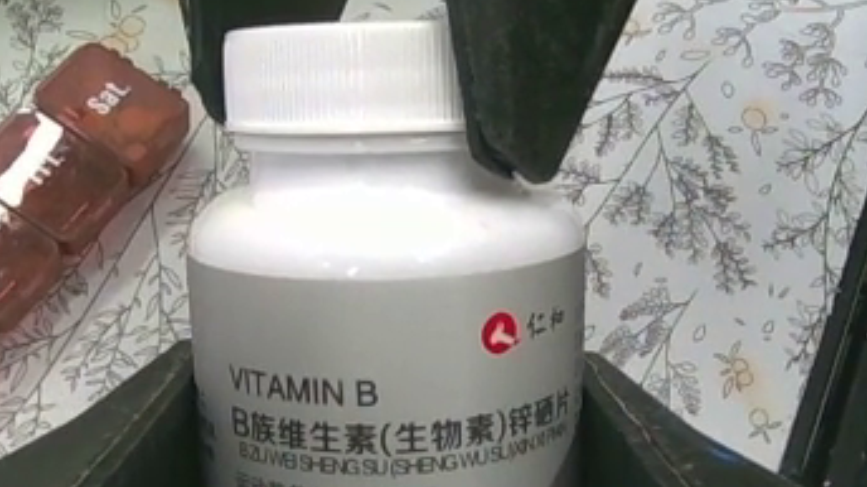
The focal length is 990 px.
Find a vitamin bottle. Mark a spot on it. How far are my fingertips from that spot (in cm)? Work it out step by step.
Where the fingertips would meet: pixel (392, 371), depth ~ 14.9 cm
Vitamin bottle: pixel (386, 473), depth ~ 10.5 cm
Forward = object depth - fingertip depth = 10.5 - 14.9 = -4.4 cm
Right of the fingertips ~ 0.0 cm
Down from the fingertips ~ 0.5 cm
Distance = sqrt(forward**2 + right**2 + down**2) = sqrt((-4.4)**2 + 0.0**2 + 0.5**2) = 4.4 cm
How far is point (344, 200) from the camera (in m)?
0.105
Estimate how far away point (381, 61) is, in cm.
10.4
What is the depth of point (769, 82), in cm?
35.1
